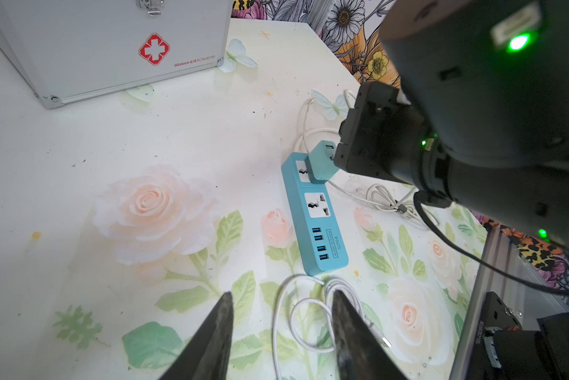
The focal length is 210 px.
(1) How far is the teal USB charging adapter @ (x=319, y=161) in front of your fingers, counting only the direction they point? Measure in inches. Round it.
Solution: About 8 inches.
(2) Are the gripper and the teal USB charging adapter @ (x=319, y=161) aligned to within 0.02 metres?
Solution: Nope.
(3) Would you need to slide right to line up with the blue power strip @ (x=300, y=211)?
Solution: Yep.
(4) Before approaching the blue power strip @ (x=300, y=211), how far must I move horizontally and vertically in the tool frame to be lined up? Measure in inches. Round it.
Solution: Right by 1 inch, down by 3 inches.
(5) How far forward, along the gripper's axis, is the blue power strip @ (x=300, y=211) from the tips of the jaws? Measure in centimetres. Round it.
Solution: About 18 centimetres.
